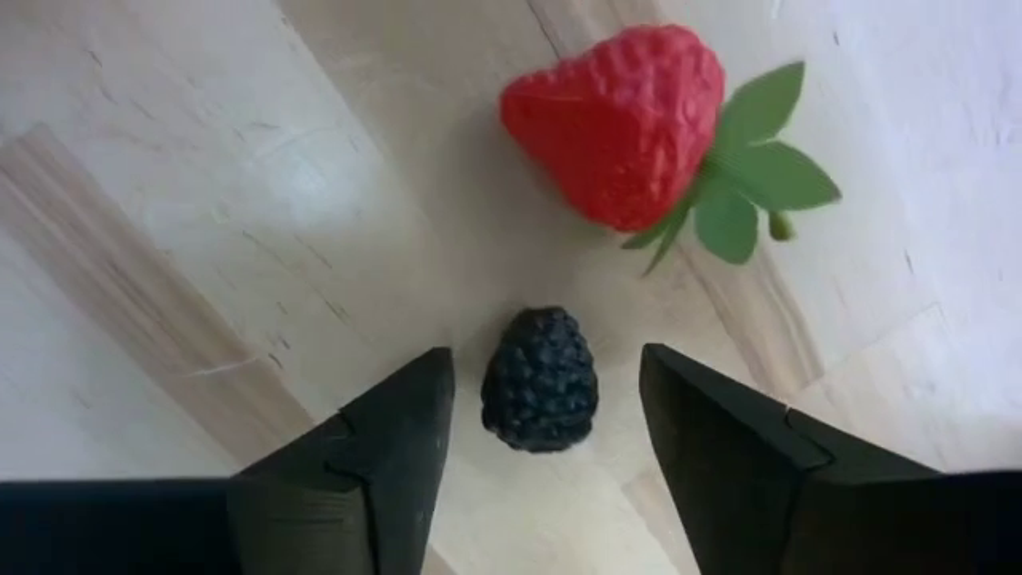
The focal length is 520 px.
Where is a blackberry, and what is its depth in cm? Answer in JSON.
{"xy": [540, 380], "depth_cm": 9.9}
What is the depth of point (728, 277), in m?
0.11
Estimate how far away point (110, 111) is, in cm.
8.9
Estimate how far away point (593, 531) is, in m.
0.13
